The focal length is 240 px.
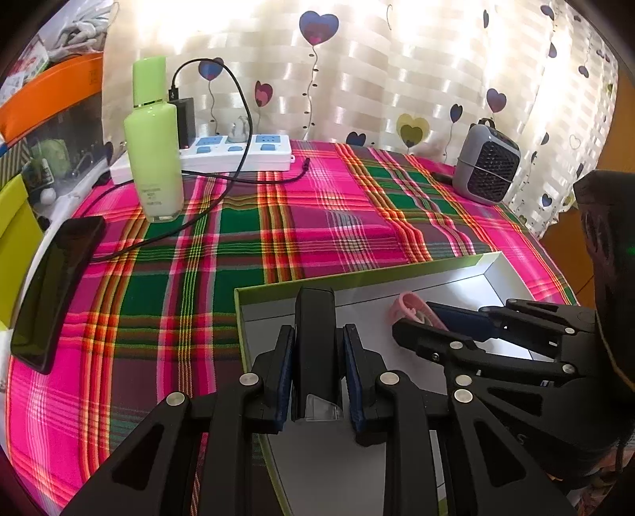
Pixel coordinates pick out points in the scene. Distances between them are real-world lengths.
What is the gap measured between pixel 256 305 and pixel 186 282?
0.066 meters

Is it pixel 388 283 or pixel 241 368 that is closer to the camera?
pixel 241 368

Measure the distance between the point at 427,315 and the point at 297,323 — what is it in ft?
0.307

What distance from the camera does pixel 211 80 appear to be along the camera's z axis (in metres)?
0.299

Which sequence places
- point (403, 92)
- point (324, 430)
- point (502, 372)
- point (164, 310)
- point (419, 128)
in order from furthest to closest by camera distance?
point (419, 128)
point (403, 92)
point (164, 310)
point (324, 430)
point (502, 372)

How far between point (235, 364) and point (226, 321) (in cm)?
3.0

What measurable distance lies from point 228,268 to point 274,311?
0.054 metres

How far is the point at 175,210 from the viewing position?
198 mm

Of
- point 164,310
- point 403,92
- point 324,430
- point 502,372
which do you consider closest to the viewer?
point 502,372

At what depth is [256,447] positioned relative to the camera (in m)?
0.100

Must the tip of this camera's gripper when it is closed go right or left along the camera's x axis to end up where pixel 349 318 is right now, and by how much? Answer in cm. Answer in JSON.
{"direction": "right", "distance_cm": 2.2}

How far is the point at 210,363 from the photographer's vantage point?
127mm

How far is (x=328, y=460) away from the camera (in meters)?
0.101

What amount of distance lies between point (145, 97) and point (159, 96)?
0.52 inches

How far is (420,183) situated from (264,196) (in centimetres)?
24.5

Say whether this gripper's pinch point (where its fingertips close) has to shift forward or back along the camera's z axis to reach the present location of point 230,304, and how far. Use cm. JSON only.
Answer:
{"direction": "forward", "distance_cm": 2.5}

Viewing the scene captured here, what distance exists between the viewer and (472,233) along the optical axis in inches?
10.58

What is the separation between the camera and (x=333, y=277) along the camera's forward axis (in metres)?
0.139

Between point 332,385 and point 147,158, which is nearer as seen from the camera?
point 332,385

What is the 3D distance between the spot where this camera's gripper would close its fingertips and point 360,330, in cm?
4.0

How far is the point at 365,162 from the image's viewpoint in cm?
35.3

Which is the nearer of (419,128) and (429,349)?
(429,349)

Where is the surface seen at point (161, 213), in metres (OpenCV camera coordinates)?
(-0.144, -0.052, 0.190)

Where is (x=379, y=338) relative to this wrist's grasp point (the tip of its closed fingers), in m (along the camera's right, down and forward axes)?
(0.042, 0.011, 0.025)

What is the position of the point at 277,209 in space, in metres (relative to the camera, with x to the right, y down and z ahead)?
(-0.038, -0.057, 0.225)

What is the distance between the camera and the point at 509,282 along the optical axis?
18.5 centimetres

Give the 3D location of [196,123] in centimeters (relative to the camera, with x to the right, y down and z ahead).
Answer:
(-21.9, -26.6, 34.7)
